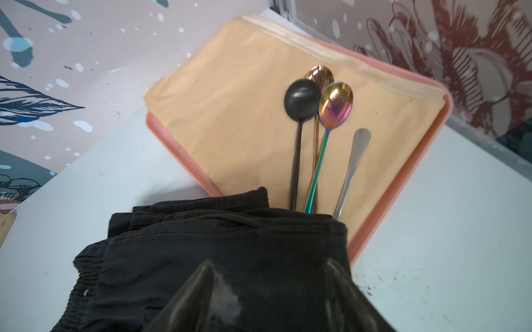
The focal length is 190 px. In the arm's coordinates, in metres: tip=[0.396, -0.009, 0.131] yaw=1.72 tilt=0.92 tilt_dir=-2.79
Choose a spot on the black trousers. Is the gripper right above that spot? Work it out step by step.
Black trousers: pixel (268, 249)
Spot straight below the gripper: (284, 265)
Offset right in the picture ≈ -0.012 m
Offset up in the picture ≈ 0.011 m
Picture right, in the arm's axes = (cos(yaw), sin(yaw)) = (cos(1.72), sin(1.72)) = (-0.149, 0.989)
Picture up, in the arm's axes = (-sin(yaw), cos(yaw)) = (-0.989, -0.149)
Move = offset right · picture right + offset up · picture up = -0.012 · (-0.149, 0.989) + 0.011 · (-0.989, -0.149) = (-0.009, -0.014) m
Goal = tip + move = (0.396, -0.009) + (-0.009, -0.014) = (0.387, -0.023) m
Length of the move = √((-0.009)² + (-0.014)²) = 0.017 m
Lined up (within 0.02 m)? 0.017 < 0.02, so yes
